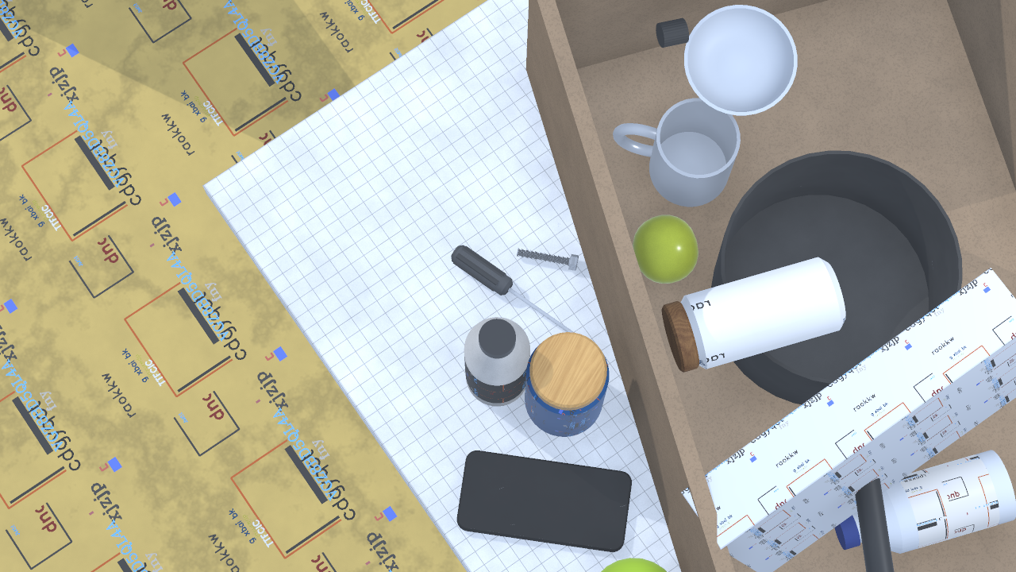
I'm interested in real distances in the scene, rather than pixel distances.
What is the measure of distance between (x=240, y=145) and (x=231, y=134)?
2.0 centimetres

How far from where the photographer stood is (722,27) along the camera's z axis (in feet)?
6.023

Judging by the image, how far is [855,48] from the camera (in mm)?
1932

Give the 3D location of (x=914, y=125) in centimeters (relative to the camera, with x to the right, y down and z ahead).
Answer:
(36.5, -14.3, 191.5)

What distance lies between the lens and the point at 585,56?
1900mm

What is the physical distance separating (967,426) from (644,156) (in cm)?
38.0

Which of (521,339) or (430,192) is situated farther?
(430,192)

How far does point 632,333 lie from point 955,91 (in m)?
0.432

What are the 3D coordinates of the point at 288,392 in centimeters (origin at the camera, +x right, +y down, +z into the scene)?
(-28.9, 14.1, 281.5)

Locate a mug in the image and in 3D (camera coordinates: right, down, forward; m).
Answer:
(686, 151), at (0.160, -0.120, 1.903)

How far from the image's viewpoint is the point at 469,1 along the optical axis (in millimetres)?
2948

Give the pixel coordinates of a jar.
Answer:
[566,384]

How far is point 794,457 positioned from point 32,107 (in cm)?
160.7

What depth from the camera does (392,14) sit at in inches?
115.87

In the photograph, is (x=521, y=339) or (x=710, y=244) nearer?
(x=521, y=339)

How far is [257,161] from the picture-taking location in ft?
6.253

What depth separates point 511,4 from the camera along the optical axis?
1.943 meters

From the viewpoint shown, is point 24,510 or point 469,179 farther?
point 24,510

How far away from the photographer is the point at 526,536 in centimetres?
181.9
